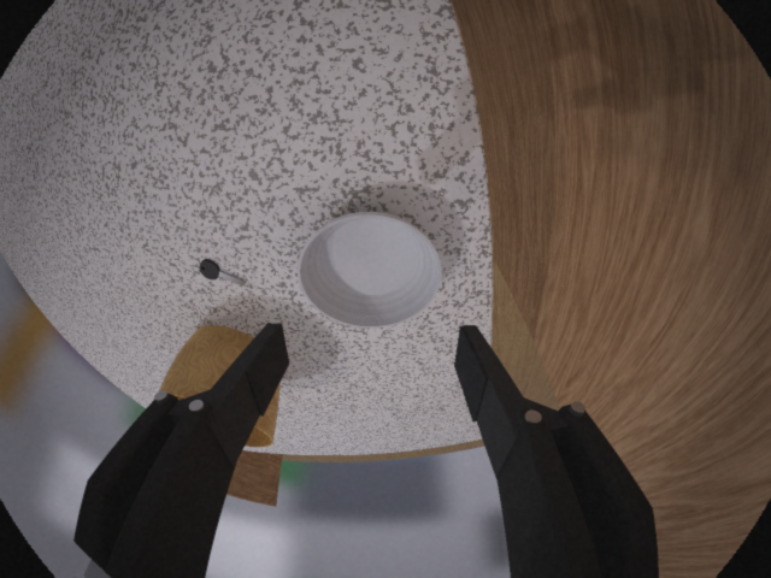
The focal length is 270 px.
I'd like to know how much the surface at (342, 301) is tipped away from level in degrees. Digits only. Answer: 55
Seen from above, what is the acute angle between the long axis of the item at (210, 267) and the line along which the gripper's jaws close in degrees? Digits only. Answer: 29
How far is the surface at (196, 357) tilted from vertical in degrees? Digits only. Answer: 5
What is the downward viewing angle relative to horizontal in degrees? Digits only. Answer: 48
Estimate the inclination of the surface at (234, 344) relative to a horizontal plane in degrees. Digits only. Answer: 80
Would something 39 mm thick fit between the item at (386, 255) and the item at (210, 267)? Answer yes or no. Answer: Yes
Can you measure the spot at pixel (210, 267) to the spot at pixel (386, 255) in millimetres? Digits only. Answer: 152
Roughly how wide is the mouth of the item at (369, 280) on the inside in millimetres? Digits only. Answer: 95
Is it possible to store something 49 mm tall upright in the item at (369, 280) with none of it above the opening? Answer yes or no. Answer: No
